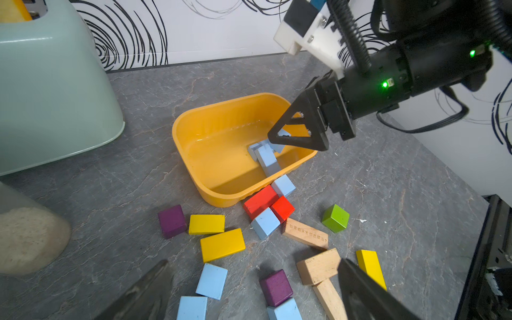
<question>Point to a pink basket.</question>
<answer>I don't see a pink basket.</answer>
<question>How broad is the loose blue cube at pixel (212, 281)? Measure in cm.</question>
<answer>3.0 centimetres</answer>
